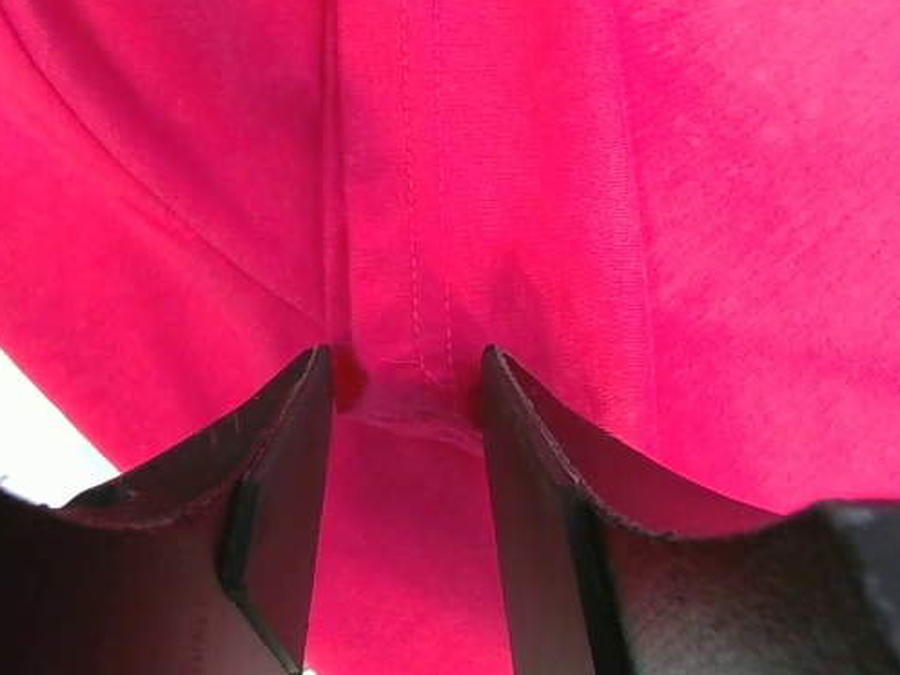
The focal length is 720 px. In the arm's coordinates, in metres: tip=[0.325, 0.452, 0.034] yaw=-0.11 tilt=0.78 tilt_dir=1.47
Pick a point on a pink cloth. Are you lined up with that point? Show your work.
Pink cloth: pixel (204, 104)
Spot straight below the gripper: (403, 364)
Gap right in the image: about -0.042 m
Gap up in the image: about 0.055 m
Image right, in the arm's axes = (cos(yaw), sin(yaw)) = (cos(-0.11), sin(-0.11)) = (0.994, -0.110)
Image up, in the arm's axes = (-sin(yaw), cos(yaw)) = (0.110, 0.994)
Move = gap right * image right + gap up * image up = -0.042 * (0.994, -0.110) + 0.055 * (0.110, 0.994) = (-0.036, 0.059) m
New position = tip + move = (0.325, 0.452) + (-0.036, 0.059) = (0.289, 0.511) m
Distance to move = sqrt((-0.036)^2 + 0.059^2) = 0.069 m
Lined up (within 0.02 m)? 0.069 >= 0.02, so no
